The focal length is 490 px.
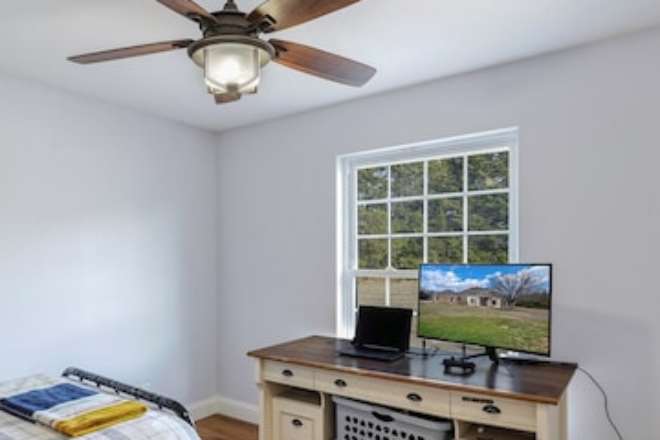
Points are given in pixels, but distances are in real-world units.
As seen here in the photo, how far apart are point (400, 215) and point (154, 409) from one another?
1952 mm

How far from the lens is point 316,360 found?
2.65m

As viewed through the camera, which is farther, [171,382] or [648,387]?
[171,382]

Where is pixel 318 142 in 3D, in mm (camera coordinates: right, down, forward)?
(-107, -542, 3594)

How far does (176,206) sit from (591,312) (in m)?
2.85

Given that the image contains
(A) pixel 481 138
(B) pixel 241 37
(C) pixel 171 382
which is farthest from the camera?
(C) pixel 171 382

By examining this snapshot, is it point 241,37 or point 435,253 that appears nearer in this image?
point 241,37

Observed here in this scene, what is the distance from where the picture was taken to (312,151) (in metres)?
3.61

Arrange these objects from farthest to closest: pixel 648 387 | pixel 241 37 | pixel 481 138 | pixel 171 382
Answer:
1. pixel 171 382
2. pixel 481 138
3. pixel 648 387
4. pixel 241 37

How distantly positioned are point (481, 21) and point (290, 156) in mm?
1701

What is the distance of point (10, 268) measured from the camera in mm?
2702

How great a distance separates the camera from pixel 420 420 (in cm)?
231

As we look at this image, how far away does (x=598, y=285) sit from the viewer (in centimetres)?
256

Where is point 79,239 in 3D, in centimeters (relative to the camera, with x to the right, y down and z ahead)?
(-166, 13, 308)

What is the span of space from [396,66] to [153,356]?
259 centimetres

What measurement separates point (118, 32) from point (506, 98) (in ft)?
6.74

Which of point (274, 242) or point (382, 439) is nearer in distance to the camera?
point (382, 439)

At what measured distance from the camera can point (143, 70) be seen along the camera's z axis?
2796mm

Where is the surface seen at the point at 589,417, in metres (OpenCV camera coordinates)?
(1.29, 1.00, 2.50)

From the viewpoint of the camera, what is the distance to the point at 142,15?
7.15 feet

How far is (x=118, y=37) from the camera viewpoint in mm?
2365

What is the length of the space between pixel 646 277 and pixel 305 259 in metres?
2.03

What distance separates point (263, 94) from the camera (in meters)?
3.26
